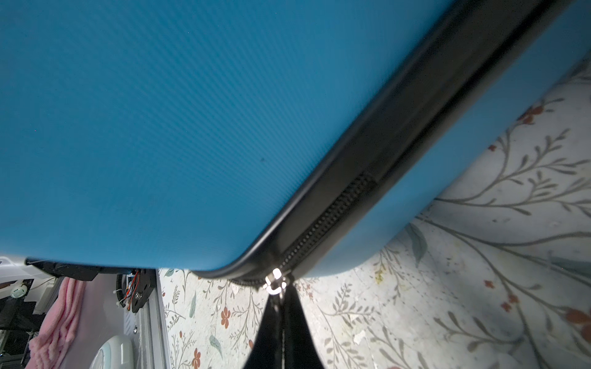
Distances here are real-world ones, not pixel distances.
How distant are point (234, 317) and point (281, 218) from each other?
0.201 m

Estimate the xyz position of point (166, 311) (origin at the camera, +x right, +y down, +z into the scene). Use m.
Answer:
(-0.181, 0.189, 0.316)

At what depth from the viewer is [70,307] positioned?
1.966 ft

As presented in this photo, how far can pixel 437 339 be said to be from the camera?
0.121m

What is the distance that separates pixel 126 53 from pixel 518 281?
18.4 cm

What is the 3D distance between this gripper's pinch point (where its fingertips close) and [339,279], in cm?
9.0

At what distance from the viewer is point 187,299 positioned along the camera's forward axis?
0.293 meters

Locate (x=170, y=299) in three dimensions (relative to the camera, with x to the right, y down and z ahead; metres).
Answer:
(-0.178, 0.174, 0.321)

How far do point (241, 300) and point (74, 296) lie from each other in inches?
28.70

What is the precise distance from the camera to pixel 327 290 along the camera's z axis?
17.1cm

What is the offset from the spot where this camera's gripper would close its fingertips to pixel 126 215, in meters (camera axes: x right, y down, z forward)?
(-0.042, -0.041, -0.038)

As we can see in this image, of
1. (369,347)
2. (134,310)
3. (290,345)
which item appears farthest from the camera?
(134,310)

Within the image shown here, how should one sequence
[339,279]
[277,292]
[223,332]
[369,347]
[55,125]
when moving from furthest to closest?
1. [223,332]
2. [339,279]
3. [369,347]
4. [277,292]
5. [55,125]

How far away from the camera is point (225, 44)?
4.4 cm

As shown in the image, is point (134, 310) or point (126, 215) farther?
point (134, 310)

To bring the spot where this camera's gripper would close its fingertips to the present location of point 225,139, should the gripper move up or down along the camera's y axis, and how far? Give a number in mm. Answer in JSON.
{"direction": "up", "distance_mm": 60}

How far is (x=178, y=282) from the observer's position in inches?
12.68

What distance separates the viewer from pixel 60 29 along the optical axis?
3.7 cm

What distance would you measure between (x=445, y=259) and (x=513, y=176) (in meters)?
0.061

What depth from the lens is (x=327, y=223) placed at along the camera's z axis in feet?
0.276

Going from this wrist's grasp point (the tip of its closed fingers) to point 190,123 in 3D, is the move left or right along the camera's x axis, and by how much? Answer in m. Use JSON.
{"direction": "left", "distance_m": 0.021}

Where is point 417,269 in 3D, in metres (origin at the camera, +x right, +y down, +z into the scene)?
(0.088, 0.056, 0.137)

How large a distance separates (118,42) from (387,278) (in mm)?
175

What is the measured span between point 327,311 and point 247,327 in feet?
0.312

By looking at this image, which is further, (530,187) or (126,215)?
(530,187)

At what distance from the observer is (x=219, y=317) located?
0.790ft

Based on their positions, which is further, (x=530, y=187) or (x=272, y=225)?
(x=530, y=187)
